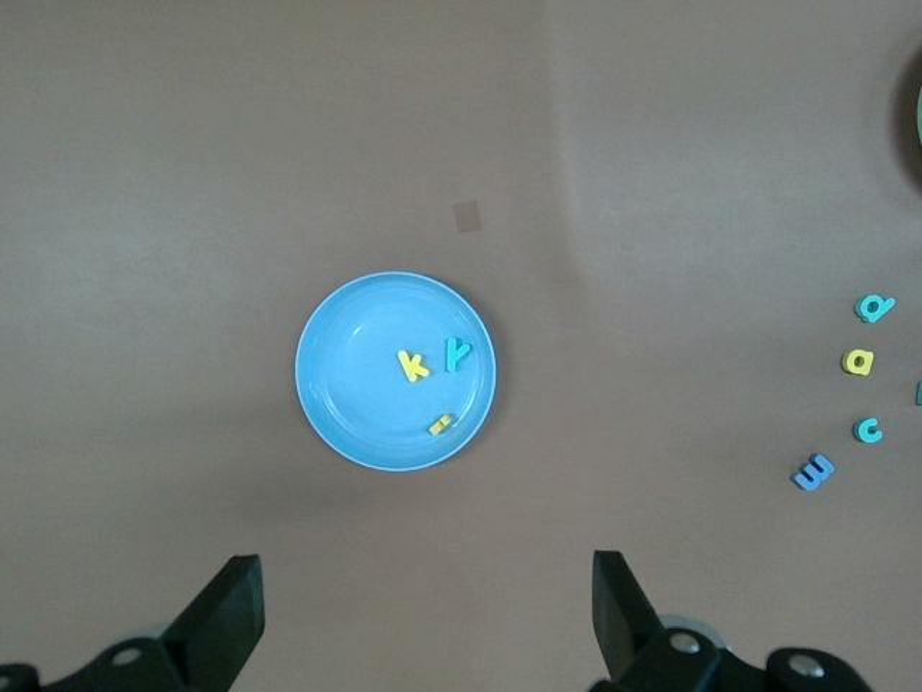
The blue plate at (x=363, y=404) is located 42cm from the end effector's fingertips.
